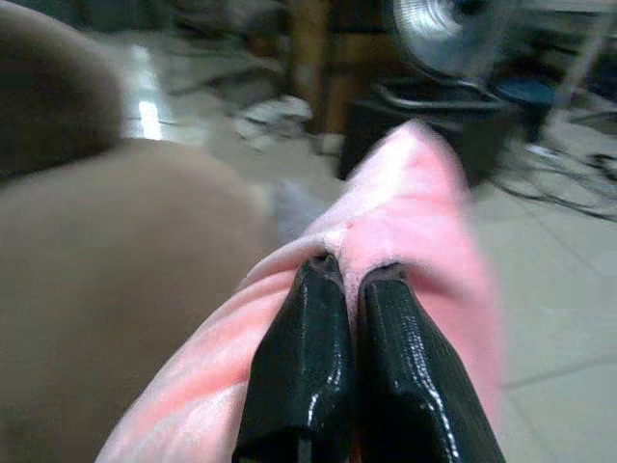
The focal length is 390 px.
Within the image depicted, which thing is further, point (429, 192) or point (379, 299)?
point (429, 192)

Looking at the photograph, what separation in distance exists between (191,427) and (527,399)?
1004mm

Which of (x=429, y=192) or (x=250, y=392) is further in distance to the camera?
(x=429, y=192)

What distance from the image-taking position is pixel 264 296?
0.115 m

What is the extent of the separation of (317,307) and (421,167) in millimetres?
154

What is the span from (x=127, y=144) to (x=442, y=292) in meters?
0.882

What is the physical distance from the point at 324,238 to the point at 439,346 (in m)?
0.043

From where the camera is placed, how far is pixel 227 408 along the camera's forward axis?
0.283ft

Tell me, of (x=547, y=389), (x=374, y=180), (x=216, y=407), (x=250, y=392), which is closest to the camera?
(x=250, y=392)

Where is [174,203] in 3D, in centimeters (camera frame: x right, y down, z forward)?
(-22.9, -5.0, 65.9)

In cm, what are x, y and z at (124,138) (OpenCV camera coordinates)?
(-40.9, -20.8, 86.4)

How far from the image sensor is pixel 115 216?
2.035 feet

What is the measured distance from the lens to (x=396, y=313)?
69mm

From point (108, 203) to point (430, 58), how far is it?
1003mm

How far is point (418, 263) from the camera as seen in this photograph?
9.6cm

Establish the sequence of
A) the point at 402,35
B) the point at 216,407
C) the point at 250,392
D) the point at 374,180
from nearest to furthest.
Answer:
the point at 250,392, the point at 216,407, the point at 374,180, the point at 402,35

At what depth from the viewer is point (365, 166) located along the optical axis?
0.216 m

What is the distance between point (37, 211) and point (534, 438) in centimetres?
104.3

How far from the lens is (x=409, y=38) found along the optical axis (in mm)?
1160

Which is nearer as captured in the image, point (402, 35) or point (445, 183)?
point (445, 183)

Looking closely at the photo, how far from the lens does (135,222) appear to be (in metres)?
0.612

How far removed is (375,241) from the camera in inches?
3.68

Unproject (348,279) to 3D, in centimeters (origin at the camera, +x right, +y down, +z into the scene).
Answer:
(0.8, 1.0, 8.4)
